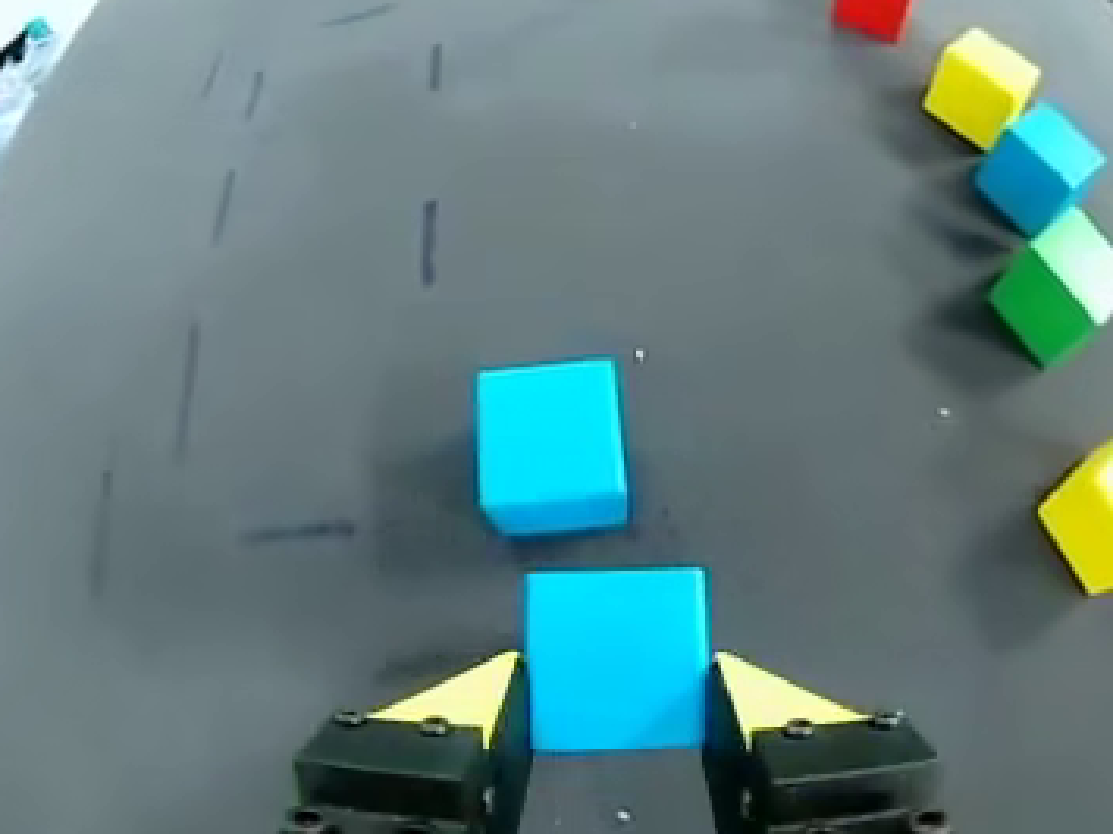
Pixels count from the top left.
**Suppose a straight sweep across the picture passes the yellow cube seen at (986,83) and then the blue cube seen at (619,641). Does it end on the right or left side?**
left

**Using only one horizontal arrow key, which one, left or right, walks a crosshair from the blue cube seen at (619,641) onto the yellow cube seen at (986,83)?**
right

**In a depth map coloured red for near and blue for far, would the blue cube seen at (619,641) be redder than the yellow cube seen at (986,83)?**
yes

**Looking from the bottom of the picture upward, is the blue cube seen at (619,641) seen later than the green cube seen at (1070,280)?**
no

